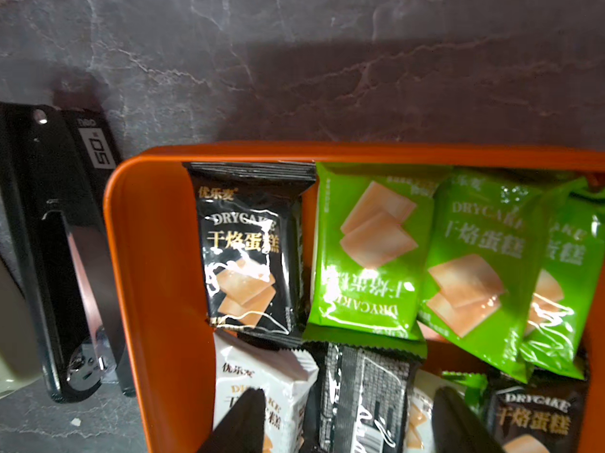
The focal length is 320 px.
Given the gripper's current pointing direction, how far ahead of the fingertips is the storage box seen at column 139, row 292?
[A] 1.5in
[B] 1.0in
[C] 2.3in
[A] 1.5in
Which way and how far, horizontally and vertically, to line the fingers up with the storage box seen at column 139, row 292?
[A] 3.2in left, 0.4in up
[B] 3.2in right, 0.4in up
[A] 3.2in left, 0.4in up
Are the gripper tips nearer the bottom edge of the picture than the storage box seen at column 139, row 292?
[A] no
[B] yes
[B] yes
